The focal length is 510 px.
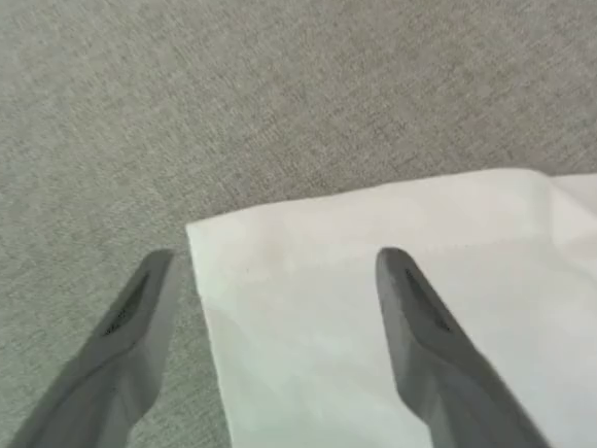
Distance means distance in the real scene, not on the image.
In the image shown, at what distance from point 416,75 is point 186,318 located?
9.3cm

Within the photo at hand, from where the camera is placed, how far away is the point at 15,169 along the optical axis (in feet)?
0.479

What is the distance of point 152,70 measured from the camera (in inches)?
5.80

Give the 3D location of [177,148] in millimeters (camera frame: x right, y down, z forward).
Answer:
(-34, -22, 144)

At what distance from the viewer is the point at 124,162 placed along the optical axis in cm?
14.4

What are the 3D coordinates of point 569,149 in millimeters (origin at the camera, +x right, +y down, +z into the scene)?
(73, -20, 136)

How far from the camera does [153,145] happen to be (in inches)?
5.69

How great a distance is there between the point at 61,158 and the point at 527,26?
13.9cm

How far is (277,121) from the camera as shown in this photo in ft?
0.471

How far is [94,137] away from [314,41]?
70 mm

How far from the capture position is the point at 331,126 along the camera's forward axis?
14.3cm

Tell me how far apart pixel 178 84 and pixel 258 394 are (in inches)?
3.51

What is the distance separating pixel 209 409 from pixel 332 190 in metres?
0.066

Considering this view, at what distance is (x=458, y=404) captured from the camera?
71mm

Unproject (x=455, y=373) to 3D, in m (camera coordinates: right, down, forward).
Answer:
(0.022, 0.021, 0.074)

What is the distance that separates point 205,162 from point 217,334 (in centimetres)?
4.7

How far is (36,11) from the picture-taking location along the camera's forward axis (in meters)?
0.152

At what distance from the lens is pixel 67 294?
0.141 metres
